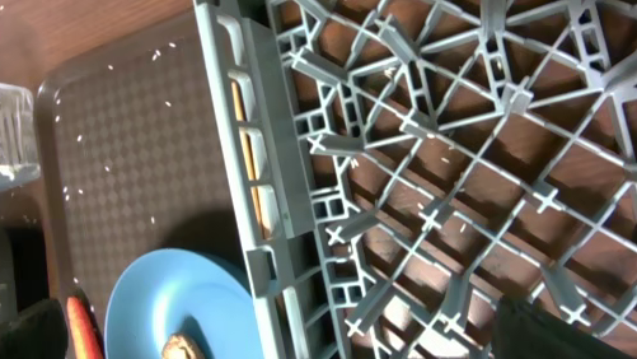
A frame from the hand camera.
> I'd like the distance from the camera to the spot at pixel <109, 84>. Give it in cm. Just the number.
41.9
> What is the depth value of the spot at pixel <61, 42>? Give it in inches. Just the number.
17.7
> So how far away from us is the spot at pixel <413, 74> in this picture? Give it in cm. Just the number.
29.3
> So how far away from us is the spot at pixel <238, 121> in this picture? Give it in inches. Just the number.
10.3
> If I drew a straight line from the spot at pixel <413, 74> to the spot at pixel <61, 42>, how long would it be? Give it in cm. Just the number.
40.2
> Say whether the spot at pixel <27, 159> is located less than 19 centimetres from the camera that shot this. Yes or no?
no
